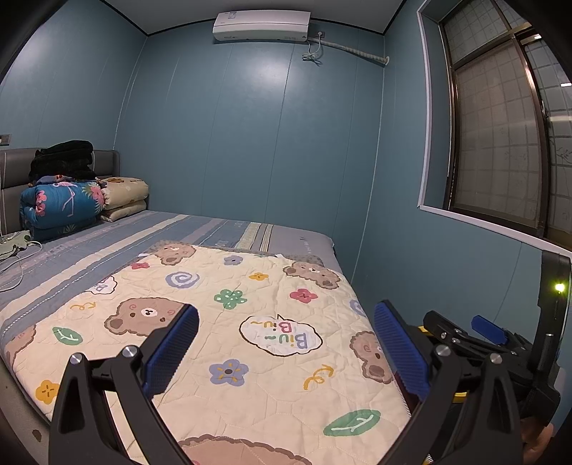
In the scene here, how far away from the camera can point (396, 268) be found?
1156 millimetres

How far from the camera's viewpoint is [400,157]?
1227 millimetres

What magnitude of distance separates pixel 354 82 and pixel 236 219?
165.1 centimetres

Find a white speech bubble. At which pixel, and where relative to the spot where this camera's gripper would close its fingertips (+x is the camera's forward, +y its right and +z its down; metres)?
[280,334], offset (0.363, -0.014, 0.184)

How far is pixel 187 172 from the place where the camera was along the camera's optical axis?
1.80 m

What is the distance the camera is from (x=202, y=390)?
1.005 feet

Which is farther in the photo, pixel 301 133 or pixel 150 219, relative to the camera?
pixel 301 133

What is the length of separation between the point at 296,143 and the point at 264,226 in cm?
74.6

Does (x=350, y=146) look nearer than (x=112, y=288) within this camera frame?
No

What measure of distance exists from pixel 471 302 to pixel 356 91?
6.001 feet

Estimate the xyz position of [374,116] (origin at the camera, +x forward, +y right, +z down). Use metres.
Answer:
(1.573, 0.768, -1.100)

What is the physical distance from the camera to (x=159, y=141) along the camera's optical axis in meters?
1.73

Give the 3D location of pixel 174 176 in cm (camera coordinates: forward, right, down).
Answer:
(181.3, -105.4, -62.9)

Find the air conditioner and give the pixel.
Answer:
(261,21)

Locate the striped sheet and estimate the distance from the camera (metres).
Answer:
(221, 229), 1.538 metres

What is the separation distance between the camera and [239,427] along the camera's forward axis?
24.4 cm

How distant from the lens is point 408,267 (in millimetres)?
1019

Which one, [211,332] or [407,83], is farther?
[407,83]

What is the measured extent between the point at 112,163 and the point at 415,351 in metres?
2.71

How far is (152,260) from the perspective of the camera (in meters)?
0.76

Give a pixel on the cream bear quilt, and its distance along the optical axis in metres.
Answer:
[250, 386], 0.337 metres
